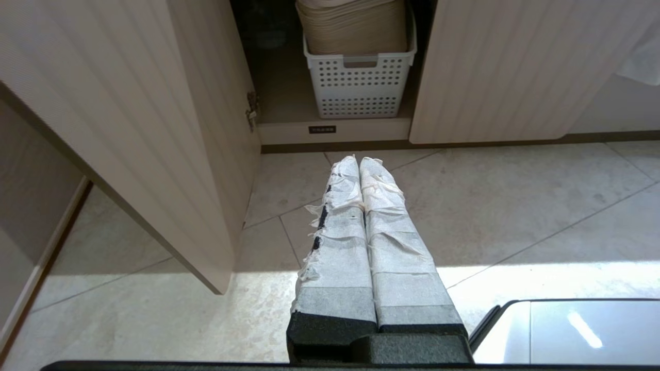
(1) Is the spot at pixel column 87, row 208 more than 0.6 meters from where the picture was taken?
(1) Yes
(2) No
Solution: (1) Yes
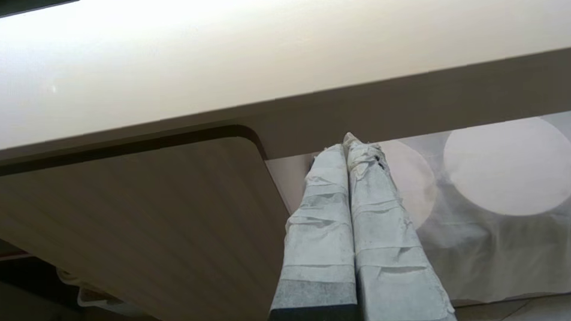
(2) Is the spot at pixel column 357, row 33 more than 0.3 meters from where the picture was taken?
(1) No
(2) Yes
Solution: (2) Yes
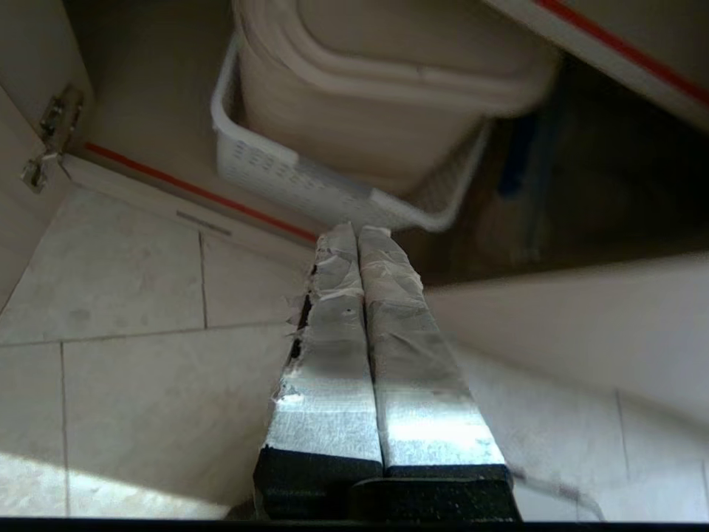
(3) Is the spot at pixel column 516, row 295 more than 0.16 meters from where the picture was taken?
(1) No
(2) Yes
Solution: (2) Yes
